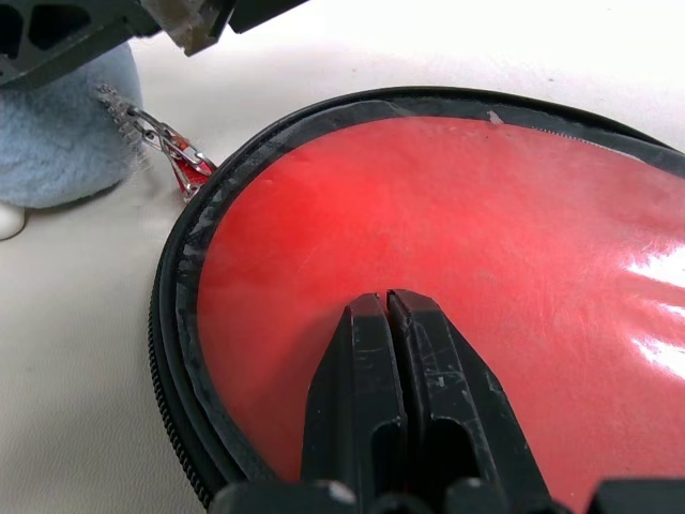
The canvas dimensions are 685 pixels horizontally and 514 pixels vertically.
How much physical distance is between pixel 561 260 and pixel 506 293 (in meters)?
0.023

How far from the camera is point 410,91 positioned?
0.560 feet

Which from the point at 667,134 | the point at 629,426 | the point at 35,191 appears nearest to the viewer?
the point at 629,426

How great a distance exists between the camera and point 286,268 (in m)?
0.119

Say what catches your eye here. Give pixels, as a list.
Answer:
- small chain [161, 145]

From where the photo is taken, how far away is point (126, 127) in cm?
14.3

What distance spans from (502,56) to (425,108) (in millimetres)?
97

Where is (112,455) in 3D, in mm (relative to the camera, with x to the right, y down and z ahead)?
(-57, 49, 102)

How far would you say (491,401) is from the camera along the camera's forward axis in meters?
0.063

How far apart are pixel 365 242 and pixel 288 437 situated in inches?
2.35

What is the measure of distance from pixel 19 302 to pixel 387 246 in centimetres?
11.5

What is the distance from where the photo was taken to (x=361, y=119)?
0.161 metres

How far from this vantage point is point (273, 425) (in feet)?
0.294

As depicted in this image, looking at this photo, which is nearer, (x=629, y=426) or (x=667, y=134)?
(x=629, y=426)

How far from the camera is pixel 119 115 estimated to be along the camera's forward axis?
14.0cm

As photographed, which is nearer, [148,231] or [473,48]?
[148,231]

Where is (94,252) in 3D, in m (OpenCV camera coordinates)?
(-0.084, -0.002, 0.141)

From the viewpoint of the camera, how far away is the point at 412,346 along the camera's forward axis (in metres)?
0.071
